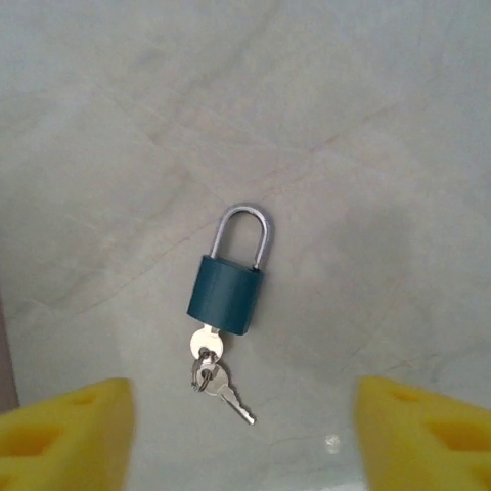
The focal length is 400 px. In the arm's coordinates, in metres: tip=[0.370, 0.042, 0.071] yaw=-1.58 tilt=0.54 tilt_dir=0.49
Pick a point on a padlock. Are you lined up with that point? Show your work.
Padlock: pixel (225, 295)
Where the gripper would land: (287, 338)
Error right in the picture ≈ -0.021 m
Error up in the picture ≈ 0.019 m
Picture right, in the arm's axes = (cos(yaw), sin(yaw)) = (cos(-1.58), sin(-1.58)) = (-0.009, -1.000)
Picture up, in the arm's axes = (-sin(yaw), cos(yaw)) = (1.000, -0.009)
Move = error right × picture right + error up × picture up = -0.021 × (-0.009, -1.000) + 0.019 × (1.000, -0.009) = (0.019, 0.021) m
Target = tip + move = (0.370, 0.042) + (0.019, 0.021) = (0.389, 0.063) m
Distance to move = √(0.019² + 0.021²) = 0.028 m
Lined up (within 0.02 m)? 0.028 ≥ 0.02, so no
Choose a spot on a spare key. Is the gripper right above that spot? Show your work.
Spare key: pixel (231, 399)
Where the gripper would land: (287, 338)
Error right in the picture ≈ -0.023 m
Error up in the picture ≈ -0.025 m
Picture right, in the arm's axes = (cos(yaw), sin(yaw)) = (cos(-1.58), sin(-1.58)) = (-0.009, -1.000)
Picture up, in the arm's axes = (-sin(yaw), cos(yaw)) = (1.000, -0.009)
Move = error right × picture right + error up × picture up = -0.023 × (-0.009, -1.000) + (-0.025) × (1.000, -0.009) = (-0.025, 0.023) m
Target = tip + move = (0.370, 0.042) + (-0.025, 0.023) = (0.345, 0.065) m
Distance to move = √((-0.025)² + 0.023²) = 0.034 m
Lined up (within 0.02 m)? 0.034 ≥ 0.02, so no
